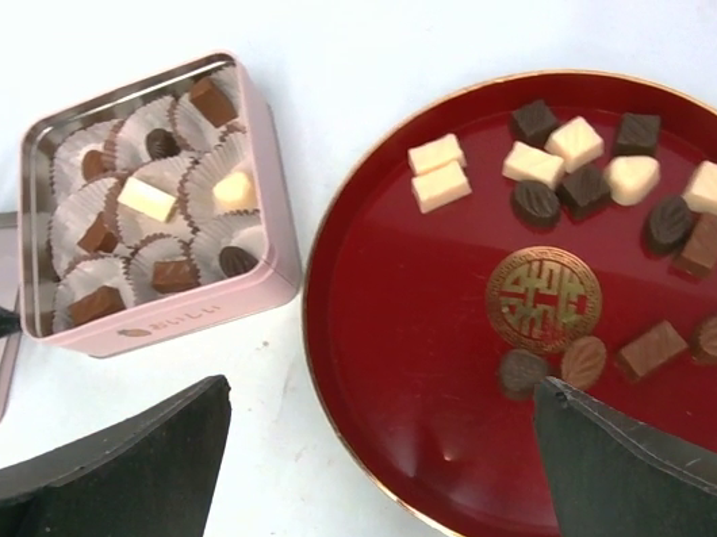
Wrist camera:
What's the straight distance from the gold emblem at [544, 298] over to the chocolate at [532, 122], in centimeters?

11.7 centimeters

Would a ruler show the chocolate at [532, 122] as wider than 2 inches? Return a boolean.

False

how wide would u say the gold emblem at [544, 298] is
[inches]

2.7 inches

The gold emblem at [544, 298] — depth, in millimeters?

329 millimeters

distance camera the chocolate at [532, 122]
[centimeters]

34.5 centimeters

